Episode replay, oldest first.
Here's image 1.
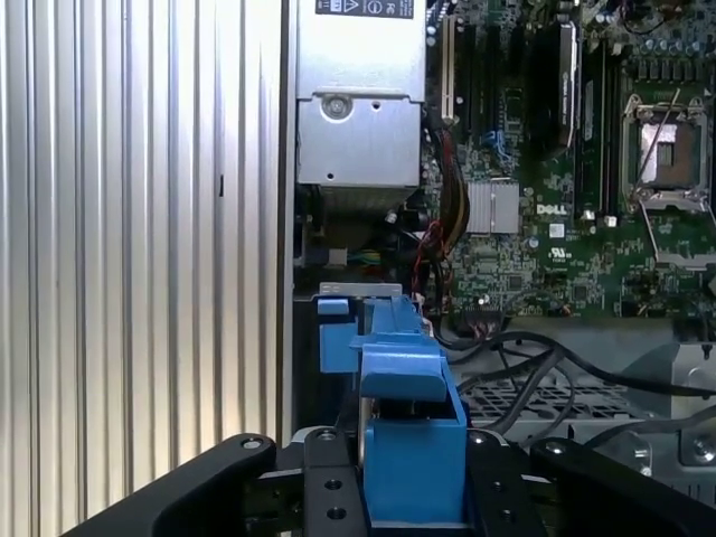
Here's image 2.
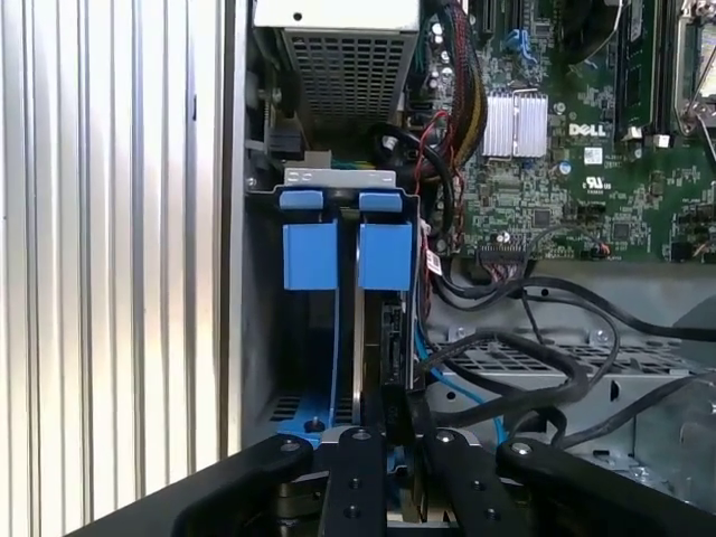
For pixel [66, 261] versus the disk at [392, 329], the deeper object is pixel [66, 261].
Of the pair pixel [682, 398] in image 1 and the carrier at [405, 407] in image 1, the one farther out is pixel [682, 398] in image 1.
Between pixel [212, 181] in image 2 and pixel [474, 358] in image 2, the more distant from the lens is pixel [212, 181] in image 2.
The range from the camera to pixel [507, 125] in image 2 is 30.5 cm.
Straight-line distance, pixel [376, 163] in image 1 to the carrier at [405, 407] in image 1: 15.0 cm.
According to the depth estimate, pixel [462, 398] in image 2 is 22.9 cm from the camera.
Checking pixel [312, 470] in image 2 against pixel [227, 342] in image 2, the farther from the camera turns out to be pixel [227, 342] in image 2.
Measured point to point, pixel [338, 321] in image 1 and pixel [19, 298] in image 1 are 31.4 cm apart.
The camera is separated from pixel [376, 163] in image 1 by 22.7 cm.
